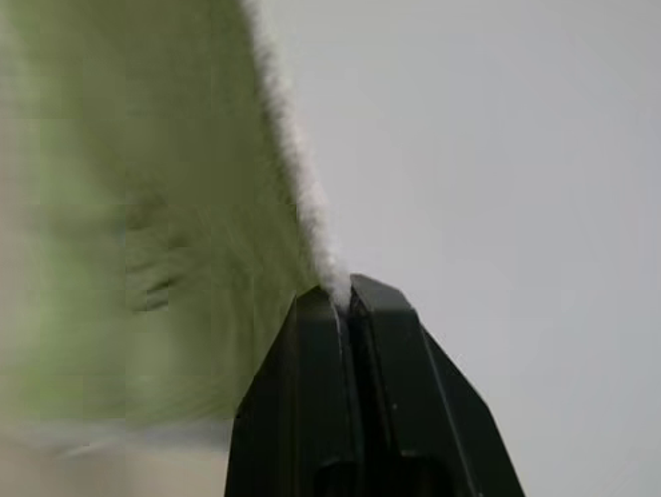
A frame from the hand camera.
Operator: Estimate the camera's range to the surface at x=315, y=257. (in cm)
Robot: 8.9 centimeters.
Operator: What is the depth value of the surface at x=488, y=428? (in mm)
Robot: 65 millimeters.
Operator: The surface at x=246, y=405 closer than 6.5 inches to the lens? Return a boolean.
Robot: True
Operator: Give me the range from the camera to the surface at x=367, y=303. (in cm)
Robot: 7.8 centimeters.
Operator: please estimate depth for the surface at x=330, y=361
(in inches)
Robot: 2.6 inches.
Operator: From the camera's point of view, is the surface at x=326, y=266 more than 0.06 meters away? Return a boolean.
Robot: True
